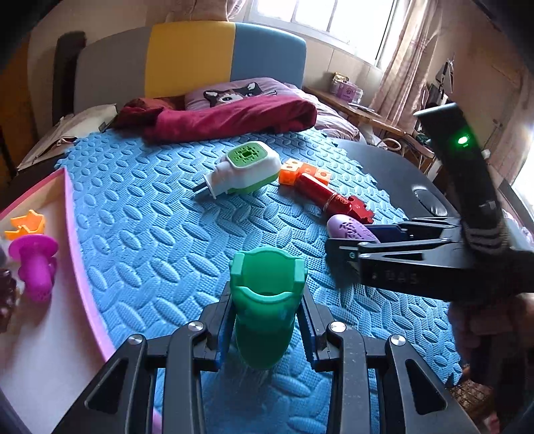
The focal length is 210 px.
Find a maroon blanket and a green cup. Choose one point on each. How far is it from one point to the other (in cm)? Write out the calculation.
Maroon blanket: at (267, 113), depth ≈ 30.6 cm
Green cup: at (267, 279), depth ≈ 10.2 cm
Difference across the image ≈ 22.6 cm
Depth difference = 30.6 − 10.2 = 20.4 cm
Straight-line distance = √(difference across the image² + depth difference²) = √(22.6² + 20.4²) = 30.4 cm
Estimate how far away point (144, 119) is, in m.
0.28
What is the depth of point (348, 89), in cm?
101.9
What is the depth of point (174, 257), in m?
0.15
